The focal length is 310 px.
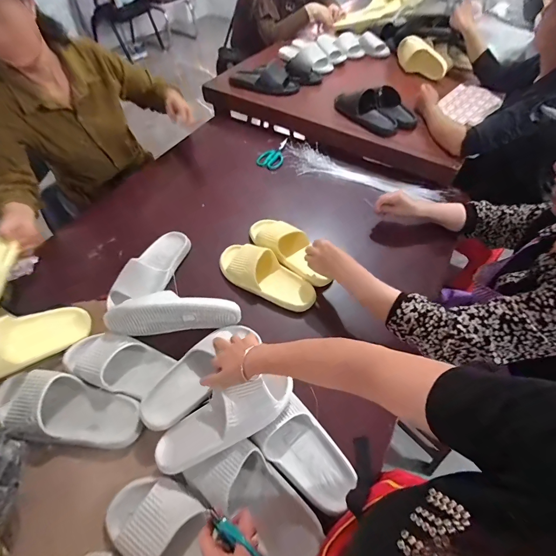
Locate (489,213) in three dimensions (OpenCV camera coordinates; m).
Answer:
(0.549, -0.167, 0.814)

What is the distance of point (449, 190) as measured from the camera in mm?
983

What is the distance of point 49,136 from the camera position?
0.952m

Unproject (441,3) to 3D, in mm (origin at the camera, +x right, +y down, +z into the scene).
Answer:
(644, -1081, 1234)

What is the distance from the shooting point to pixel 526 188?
889 millimetres

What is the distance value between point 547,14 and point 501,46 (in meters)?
0.796

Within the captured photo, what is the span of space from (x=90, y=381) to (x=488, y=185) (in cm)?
118.7

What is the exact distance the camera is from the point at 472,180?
101.4cm

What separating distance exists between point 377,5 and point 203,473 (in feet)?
7.335

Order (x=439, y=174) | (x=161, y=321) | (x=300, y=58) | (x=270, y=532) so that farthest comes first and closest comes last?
1. (x=300, y=58)
2. (x=439, y=174)
3. (x=161, y=321)
4. (x=270, y=532)

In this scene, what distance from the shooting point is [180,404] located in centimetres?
56.9

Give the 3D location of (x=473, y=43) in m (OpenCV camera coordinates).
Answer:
(0.730, -0.874, 1.168)

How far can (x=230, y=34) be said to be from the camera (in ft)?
5.604

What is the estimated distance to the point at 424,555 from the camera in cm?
19.4

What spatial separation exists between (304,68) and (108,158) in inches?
31.72

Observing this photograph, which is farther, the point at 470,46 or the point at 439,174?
the point at 470,46

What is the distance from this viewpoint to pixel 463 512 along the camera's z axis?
0.202m

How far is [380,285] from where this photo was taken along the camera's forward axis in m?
0.624

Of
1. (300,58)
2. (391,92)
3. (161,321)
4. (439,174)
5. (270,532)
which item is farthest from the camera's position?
(300,58)

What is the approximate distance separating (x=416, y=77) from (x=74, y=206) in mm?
1426

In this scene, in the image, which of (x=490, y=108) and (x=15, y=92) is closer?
(x=15, y=92)

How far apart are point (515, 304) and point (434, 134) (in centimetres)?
72.5

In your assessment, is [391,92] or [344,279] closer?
[344,279]
